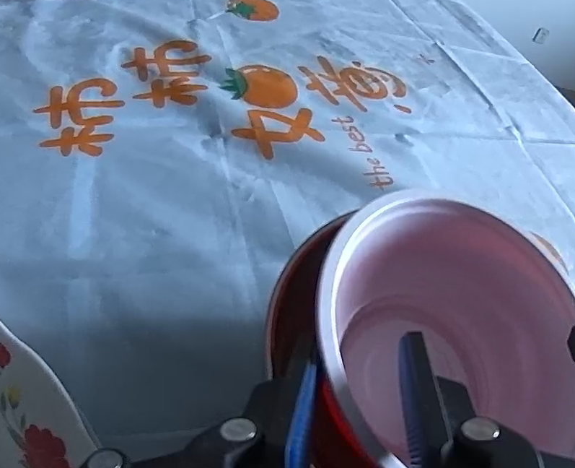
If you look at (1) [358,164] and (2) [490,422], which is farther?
(1) [358,164]

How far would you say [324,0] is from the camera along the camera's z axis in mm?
450

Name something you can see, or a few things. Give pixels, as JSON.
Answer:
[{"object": "darker red bowl", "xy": [304, 318]}]

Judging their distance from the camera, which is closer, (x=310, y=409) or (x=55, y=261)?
(x=310, y=409)

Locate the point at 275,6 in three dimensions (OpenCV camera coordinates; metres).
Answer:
(-0.020, -0.232, 0.411)

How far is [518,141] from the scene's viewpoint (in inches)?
13.54

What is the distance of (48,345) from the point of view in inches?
6.40

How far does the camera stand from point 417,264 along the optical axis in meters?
0.166

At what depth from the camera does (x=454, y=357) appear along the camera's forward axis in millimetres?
169

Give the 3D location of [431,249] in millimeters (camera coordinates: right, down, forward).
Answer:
(55, 6, 164)

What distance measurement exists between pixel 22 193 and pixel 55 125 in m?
0.057

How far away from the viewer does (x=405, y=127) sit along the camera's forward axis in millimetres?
312

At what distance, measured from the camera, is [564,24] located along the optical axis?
1.947 m

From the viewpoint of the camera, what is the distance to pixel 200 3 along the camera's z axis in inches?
15.13

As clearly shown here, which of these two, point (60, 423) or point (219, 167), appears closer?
point (60, 423)

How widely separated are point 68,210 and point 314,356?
161 millimetres

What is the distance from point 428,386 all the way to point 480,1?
226.4cm

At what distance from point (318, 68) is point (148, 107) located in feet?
0.479
